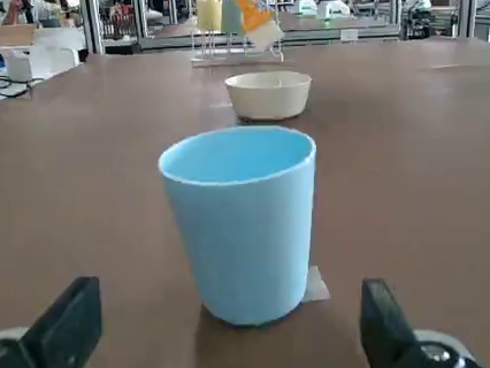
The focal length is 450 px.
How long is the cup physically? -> 10.3 centimetres
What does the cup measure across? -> 6.6 centimetres
